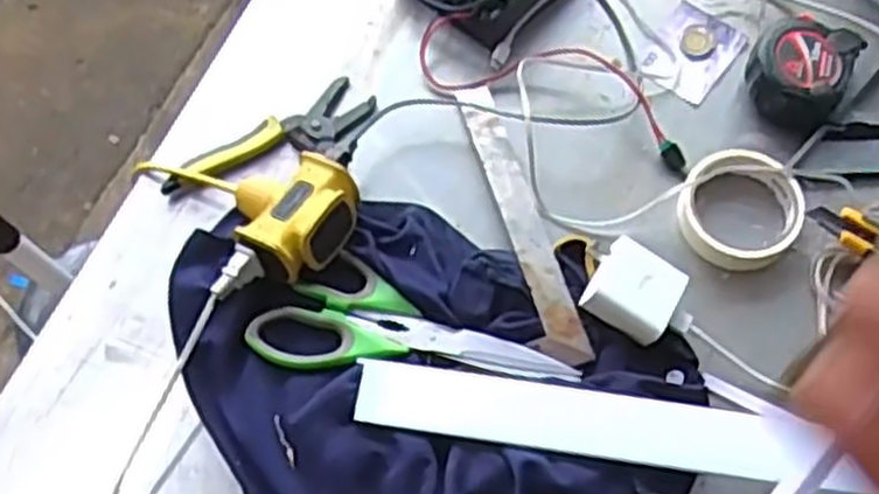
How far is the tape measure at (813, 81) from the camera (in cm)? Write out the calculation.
Opposite edges: (821, 23), (774, 124)
True size ≈ 8.9 cm
Size in the image = √((821 − 774)² + (124 − 23)²) = 111 px
Focal length ≈ 910 px
Depth = focal length × true size / size in the image = 910 × 8.9 / 111 = 73.0 cm
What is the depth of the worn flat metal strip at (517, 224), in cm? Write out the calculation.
Opposite edges: (465, 89), (570, 363)
True size ≈ 22.0 cm
Size in the image = √((570 − 465)² + (363 − 89)²) = 293 px
Depth = focal length × true size / size in the image = 910 × 22.0 / 293 = 68.3 cm
